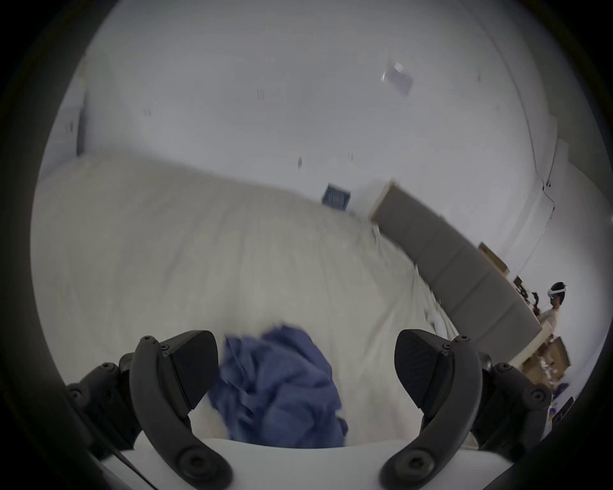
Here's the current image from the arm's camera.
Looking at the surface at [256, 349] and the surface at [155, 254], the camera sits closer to the surface at [256, 349].
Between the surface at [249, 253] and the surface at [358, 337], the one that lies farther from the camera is the surface at [249, 253].
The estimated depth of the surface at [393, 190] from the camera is 106.2 centimeters.
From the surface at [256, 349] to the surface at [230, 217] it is 50.0 centimeters.
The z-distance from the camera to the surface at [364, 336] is 41.4 centimeters.
